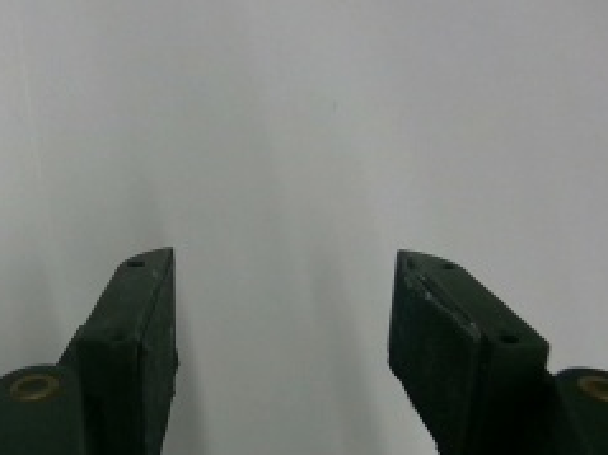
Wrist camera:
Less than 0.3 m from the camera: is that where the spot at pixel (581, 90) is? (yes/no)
yes
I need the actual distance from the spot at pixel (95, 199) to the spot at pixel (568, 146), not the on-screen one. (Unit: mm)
179 mm
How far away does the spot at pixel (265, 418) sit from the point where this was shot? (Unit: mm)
143 mm
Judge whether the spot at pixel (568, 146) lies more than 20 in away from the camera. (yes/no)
no
